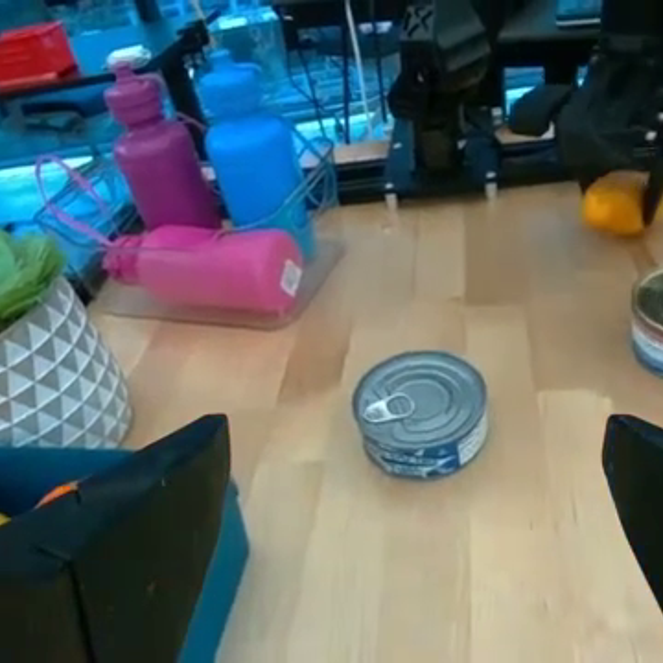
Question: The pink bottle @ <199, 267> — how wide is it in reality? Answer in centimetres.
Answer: 7.0

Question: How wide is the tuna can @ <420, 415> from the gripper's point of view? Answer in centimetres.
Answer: 8.4

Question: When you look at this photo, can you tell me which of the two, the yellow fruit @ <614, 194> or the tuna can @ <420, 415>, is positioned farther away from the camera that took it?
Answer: yellow fruit

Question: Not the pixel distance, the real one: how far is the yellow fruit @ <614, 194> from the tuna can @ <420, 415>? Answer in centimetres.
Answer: 28.8

